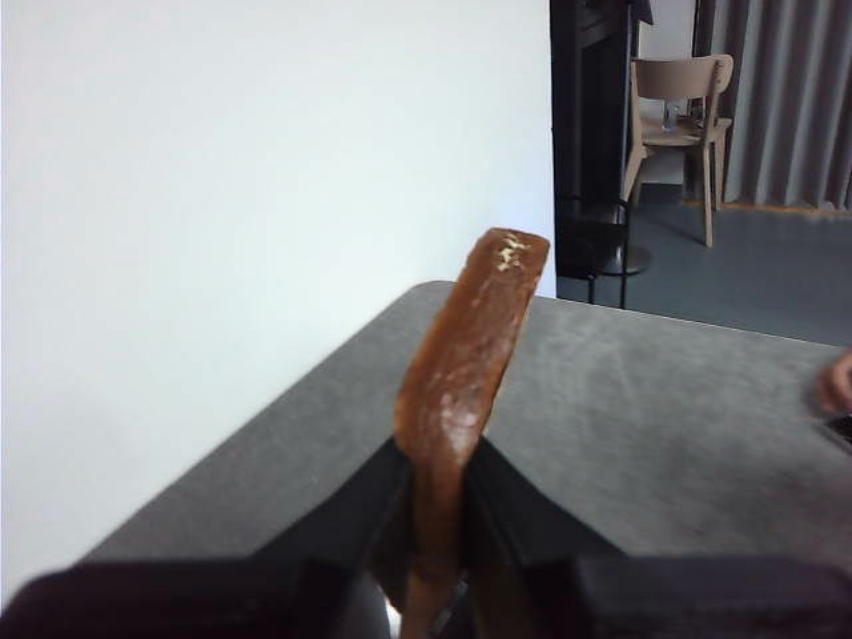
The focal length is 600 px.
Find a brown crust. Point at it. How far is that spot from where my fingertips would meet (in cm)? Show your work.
Where the fingertips would meet: pixel (435, 442), depth ≈ 13.3 cm
Brown crust: pixel (445, 400), depth ≈ 10.7 cm
Forward = object depth - fingertip depth = 10.7 - 13.3 = -2.6 cm
Right of the fingertips ≈ 0.2 cm
Down from the fingertips ≈ -1.3 cm
Straight-line distance = √(forward² + right² + down²) = √((-2.6)² + 0.2² + (-1.3)²) = 2.9 cm
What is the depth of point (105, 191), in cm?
57.1
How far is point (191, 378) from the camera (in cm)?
69.8
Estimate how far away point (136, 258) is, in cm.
61.0
